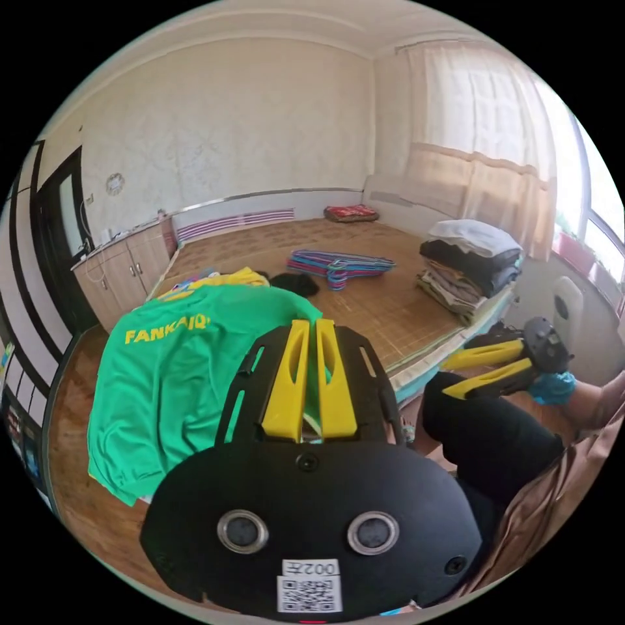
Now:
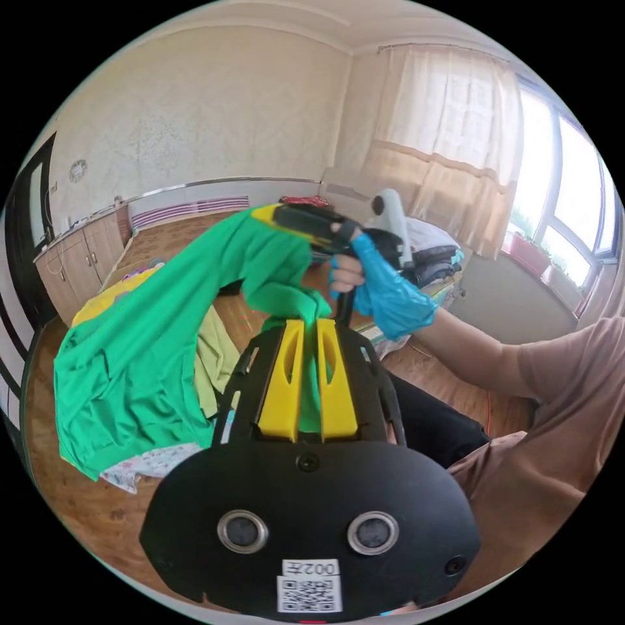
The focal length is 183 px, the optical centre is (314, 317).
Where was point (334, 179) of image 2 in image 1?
[377, 186]
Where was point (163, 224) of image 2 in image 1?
[210, 236]
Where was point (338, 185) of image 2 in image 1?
[381, 192]
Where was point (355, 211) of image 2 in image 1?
[402, 218]
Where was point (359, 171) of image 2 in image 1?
[402, 176]
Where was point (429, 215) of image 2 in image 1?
[479, 217]
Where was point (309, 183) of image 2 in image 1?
[352, 192]
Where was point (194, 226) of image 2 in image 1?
[243, 238]
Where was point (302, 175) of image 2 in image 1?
[344, 184]
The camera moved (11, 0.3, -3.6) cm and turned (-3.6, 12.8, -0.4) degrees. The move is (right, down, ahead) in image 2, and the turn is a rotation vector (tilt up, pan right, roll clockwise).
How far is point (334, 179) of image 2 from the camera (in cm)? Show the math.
Match in image 1: (377, 186)
Lens distortion: too large to triangulate
Estimated depth ≈ 182.8 cm
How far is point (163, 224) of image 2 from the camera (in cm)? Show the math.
Match in image 1: (210, 236)
Lens distortion: too large to triangulate
Estimated depth ≈ 124.8 cm
